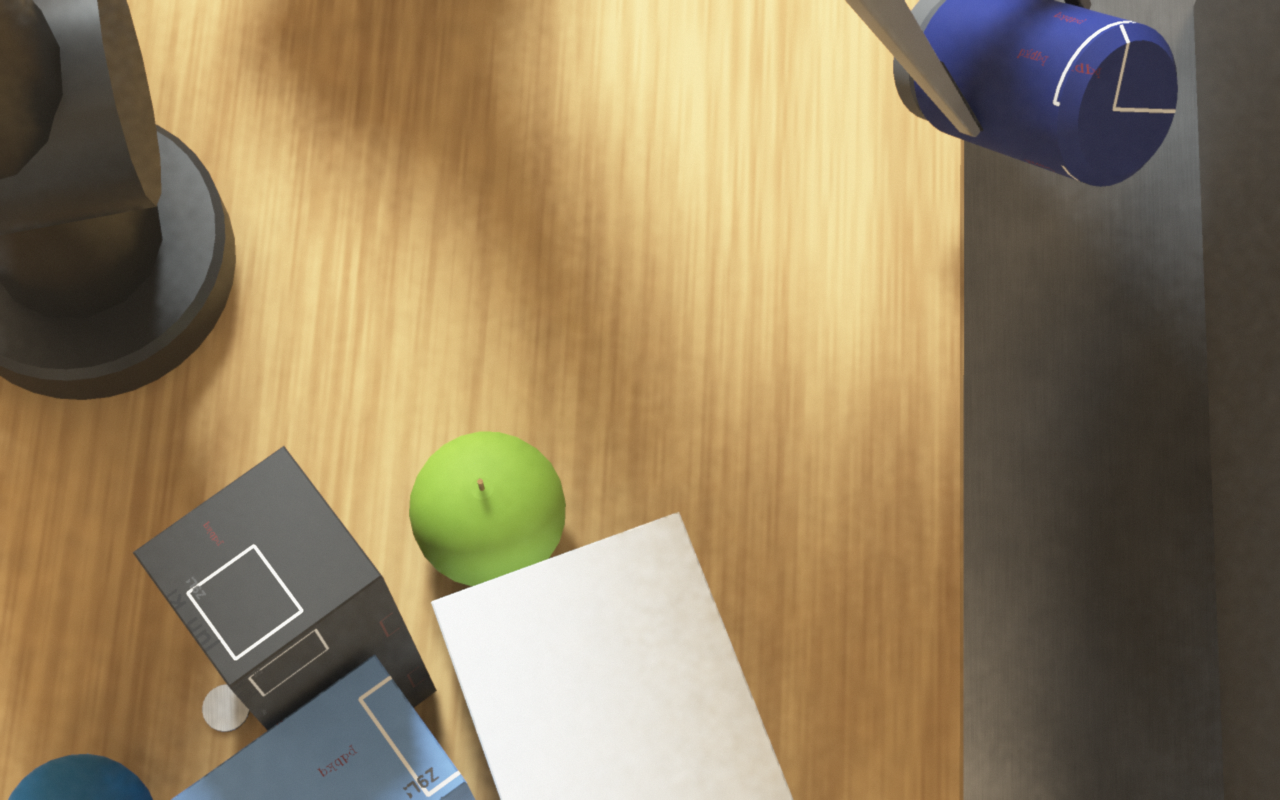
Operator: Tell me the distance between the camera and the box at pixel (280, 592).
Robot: 31.8 inches
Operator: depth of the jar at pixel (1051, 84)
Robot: 36.4 inches
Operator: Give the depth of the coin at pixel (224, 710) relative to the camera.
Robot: 39.2 inches
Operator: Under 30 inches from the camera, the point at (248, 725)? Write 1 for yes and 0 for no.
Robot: 0
